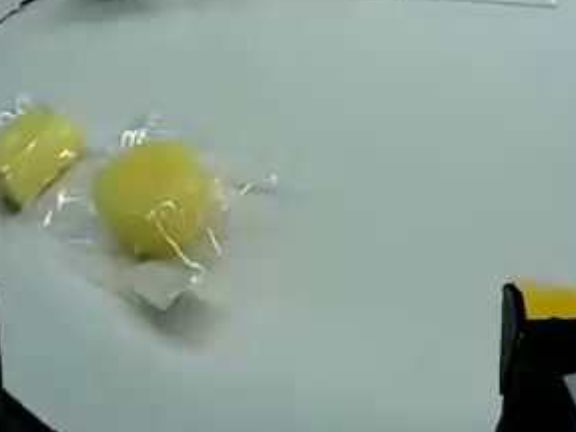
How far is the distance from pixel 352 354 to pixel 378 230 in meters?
0.084

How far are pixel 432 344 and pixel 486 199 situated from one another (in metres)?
0.108

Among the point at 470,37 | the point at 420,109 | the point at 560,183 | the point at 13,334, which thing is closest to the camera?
the point at 13,334

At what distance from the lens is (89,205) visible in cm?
30.9

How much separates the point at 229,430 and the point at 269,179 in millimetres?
177

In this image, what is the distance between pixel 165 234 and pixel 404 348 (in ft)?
0.499

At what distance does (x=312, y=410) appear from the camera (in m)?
0.195

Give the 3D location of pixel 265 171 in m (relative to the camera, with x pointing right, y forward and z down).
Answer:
(-0.016, 0.310, -0.032)

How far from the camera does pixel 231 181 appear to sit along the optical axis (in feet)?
1.013

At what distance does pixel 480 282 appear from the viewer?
0.735ft

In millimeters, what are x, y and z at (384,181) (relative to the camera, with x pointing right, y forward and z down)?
(66, 287, -22)

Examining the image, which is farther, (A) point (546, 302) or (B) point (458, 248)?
(B) point (458, 248)

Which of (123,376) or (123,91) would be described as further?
(123,91)

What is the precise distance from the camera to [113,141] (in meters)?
0.363

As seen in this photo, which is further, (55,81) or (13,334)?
(55,81)

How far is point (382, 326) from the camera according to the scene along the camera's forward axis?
219mm

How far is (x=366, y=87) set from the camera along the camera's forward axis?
36.3 cm

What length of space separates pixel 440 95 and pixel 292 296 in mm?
220

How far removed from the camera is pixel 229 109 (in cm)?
37.0

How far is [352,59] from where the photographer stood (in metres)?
0.399

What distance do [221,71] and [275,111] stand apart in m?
0.103

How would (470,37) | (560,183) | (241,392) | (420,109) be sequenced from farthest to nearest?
(470,37), (420,109), (560,183), (241,392)

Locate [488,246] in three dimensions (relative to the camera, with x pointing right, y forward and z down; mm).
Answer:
(121, 238, 24)
